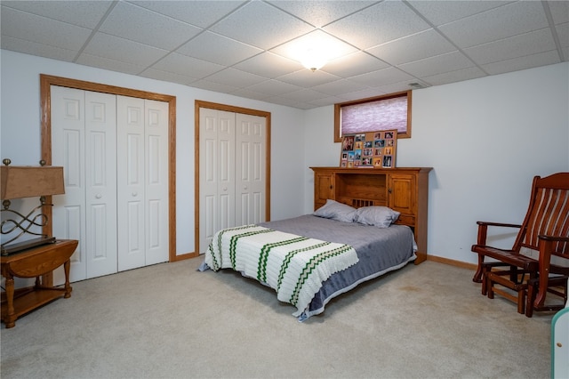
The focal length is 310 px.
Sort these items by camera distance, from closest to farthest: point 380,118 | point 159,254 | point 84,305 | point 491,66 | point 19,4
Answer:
point 19,4
point 84,305
point 491,66
point 159,254
point 380,118

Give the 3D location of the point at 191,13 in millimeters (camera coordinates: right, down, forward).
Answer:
(-677, -1280, 2234)

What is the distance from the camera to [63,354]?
2082mm

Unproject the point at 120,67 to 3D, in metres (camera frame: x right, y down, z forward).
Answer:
(-1.82, -1.36, 3.40)

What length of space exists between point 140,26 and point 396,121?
356 centimetres

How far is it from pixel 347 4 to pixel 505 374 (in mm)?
2591

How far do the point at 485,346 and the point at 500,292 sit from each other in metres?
0.89

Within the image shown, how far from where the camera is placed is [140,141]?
3.82 meters

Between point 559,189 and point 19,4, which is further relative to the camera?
point 559,189

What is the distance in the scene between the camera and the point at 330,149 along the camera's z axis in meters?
5.42

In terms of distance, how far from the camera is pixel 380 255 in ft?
11.0

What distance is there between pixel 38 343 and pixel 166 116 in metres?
2.76

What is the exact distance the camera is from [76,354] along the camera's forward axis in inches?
82.0

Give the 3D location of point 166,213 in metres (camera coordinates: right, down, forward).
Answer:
(-1.57, 0.31, 4.09)

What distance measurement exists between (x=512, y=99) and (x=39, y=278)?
18.0ft

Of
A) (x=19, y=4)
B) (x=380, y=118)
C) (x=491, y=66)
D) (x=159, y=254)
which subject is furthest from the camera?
(x=380, y=118)

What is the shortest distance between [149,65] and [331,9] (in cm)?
216

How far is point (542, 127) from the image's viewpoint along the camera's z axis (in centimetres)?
334

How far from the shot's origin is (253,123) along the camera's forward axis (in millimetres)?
5016

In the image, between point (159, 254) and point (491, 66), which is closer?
point (491, 66)

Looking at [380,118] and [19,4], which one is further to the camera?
[380,118]

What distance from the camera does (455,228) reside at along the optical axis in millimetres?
4027

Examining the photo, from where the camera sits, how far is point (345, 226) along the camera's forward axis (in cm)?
402
